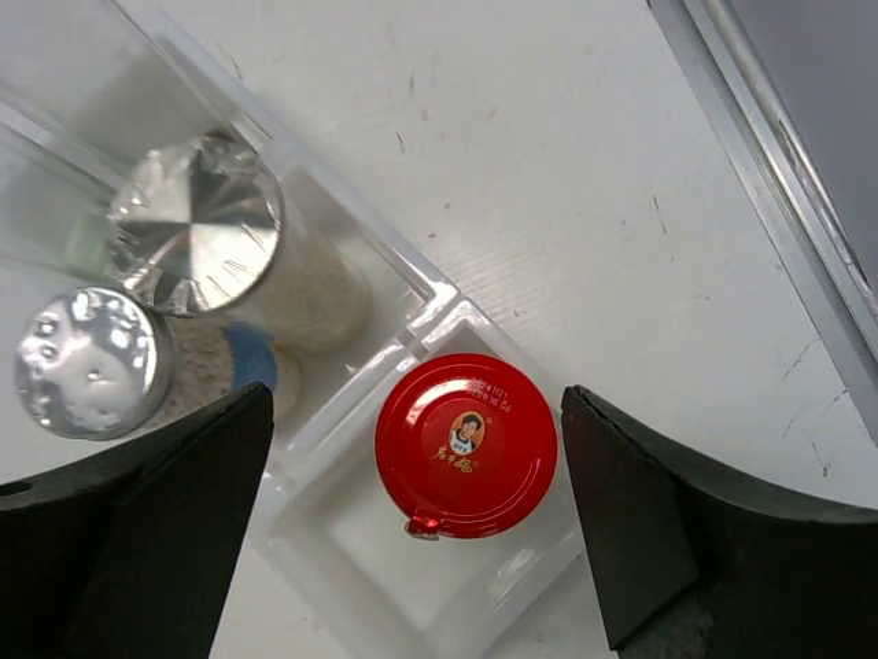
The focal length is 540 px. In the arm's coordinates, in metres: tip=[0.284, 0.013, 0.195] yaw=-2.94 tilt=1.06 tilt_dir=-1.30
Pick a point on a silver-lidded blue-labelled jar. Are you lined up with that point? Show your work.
Silver-lidded blue-labelled jar: pixel (104, 370)
Going straight down, the gripper lands at: (437, 405)
Error right in the image ≈ -0.120 m
Error up in the image ≈ 0.011 m
Image right, in the arm's axes = (cos(yaw), sin(yaw)) = (cos(-2.94), sin(-2.94)) = (-0.980, -0.200)
Image up, in the arm's axes = (-sin(yaw), cos(yaw)) = (0.200, -0.980)
Move = error right × image right + error up × image up = -0.120 × (-0.980, -0.200) + 0.011 × (0.200, -0.980) = (0.120, 0.013) m
New position = tip + move = (0.284, 0.013) + (0.120, 0.013) = (0.404, 0.026) m
Distance to move = √(0.120² + 0.013²) = 0.121 m
Lined up (within 0.02 m)? 0.121 ≥ 0.02, so no
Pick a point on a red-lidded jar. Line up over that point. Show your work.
Red-lidded jar: pixel (468, 433)
Going straight down, the gripper lands at: (437, 405)
Error right in the image ≈ 0.010 m
Error up in the image ≈ -0.009 m
Image right, in the arm's axes = (cos(yaw), sin(yaw)) = (cos(-2.94), sin(-2.94)) = (-0.980, -0.200)
Image up, in the arm's axes = (-sin(yaw), cos(yaw)) = (0.200, -0.980)
Move = error right × image right + error up × image up = 0.010 × (-0.980, -0.200) + (-0.009) × (0.200, -0.980) = (-0.012, 0.007) m
New position = tip + move = (0.284, 0.013) + (-0.012, 0.007) = (0.272, 0.020) m
Distance to move = √((-0.012)² + 0.007²) = 0.014 m
Lined up before moving (within 0.02 m)? 0.014 < 0.02, so yes
